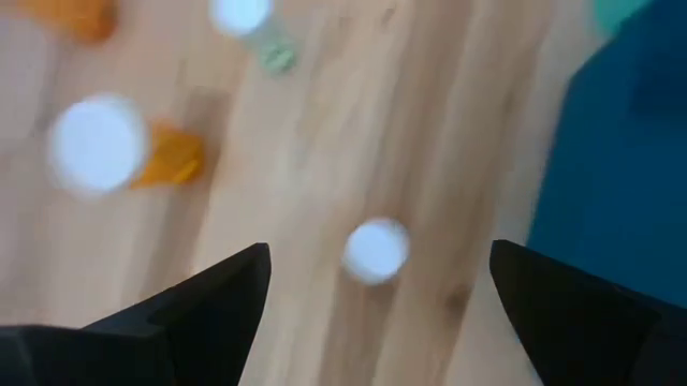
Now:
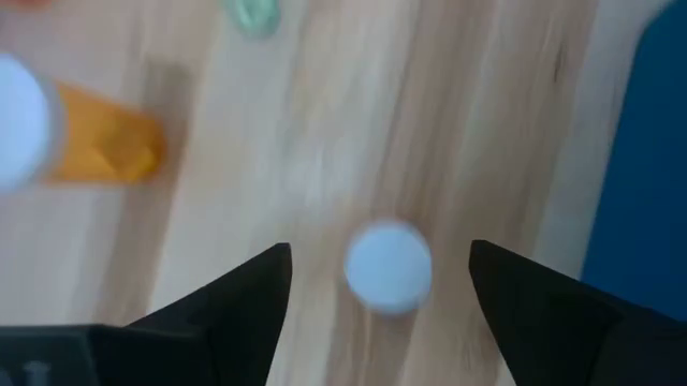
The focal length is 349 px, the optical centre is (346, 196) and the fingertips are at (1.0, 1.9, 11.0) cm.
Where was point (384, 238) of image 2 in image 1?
[374, 231]
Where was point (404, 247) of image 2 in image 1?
[389, 238]
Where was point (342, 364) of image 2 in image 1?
[339, 333]
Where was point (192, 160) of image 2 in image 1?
[225, 169]
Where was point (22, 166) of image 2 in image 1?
[119, 179]
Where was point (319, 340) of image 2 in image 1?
[321, 315]
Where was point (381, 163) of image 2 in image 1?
[373, 173]
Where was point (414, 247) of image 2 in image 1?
[398, 238]
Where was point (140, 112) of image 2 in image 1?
[181, 128]
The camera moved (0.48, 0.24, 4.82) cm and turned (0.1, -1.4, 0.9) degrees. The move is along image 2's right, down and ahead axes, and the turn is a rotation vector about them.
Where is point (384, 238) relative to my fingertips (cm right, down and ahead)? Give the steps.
Same point in image 1: (374, 231)
Lens distortion: small
Without the rotation = (374, 231) rotated by (-0.1, 1.4, -0.9) degrees = (383, 231)
Parallax in y = 231 - 238 = -7 px, too small to triangulate
Depth ~ 9.8 cm
Right of the camera = (x - centre x) * depth / focal length = (384 - 346) * 9.8 / 349 = 1.1 cm
Down from the camera = (y - centre y) * depth / focal length = (238 - 196) * 9.8 / 349 = 1.2 cm
From the fingertips = (right, down, depth) - fingertips = (1.1, 1.2, 9.8) - (1.0, 1.9, 11.0) = (0.1, -0.7, -1.2) cm
Between the fingers? maybe
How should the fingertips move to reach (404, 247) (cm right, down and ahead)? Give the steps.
Same point in image 1: (389, 238)
Lens distortion: small
Without the rotation = (389, 238) rotated by (-0.1, 1.4, -0.9) degrees = (398, 238)
Parallax in y = 238 - 247 = -9 px, too small to triangulate
Depth ~ 9.8 cm
Right of the camera = (x - centre x) * depth / focal length = (404 - 346) * 9.8 / 349 = 1.6 cm
Down from the camera = (y - centre y) * depth / focal length = (247 - 196) * 9.8 / 349 = 1.4 cm
From the fingertips = (right, down, depth) - fingertips = (1.6, 1.4, 9.8) - (1.0, 1.9, 11.0) = (0.6, -0.5, -1.2) cm
Between the fingers? yes
